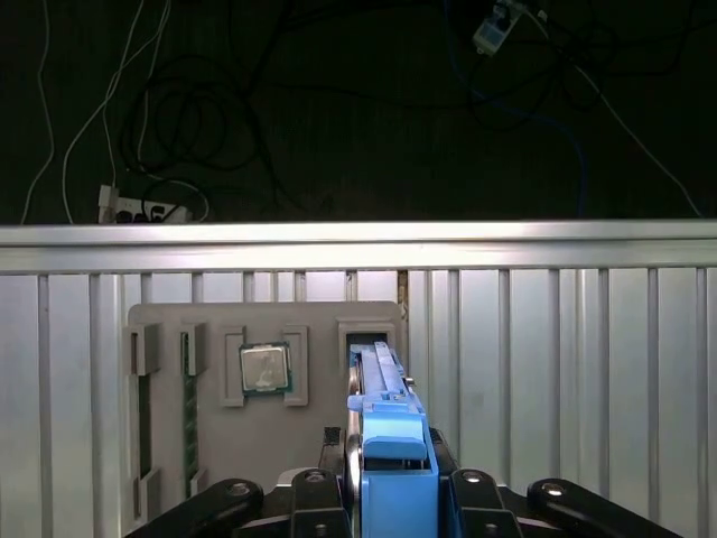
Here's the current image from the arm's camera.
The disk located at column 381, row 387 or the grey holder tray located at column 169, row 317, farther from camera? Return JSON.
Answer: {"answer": "grey holder tray"}
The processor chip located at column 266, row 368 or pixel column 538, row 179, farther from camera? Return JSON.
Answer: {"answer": "pixel column 538, row 179"}
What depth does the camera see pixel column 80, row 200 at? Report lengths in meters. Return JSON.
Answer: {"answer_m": 1.169}
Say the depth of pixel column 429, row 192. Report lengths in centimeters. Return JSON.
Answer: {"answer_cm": 118.9}
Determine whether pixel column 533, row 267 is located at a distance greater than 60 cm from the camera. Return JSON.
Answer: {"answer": false}
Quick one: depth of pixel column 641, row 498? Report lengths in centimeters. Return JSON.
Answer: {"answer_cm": 35.0}
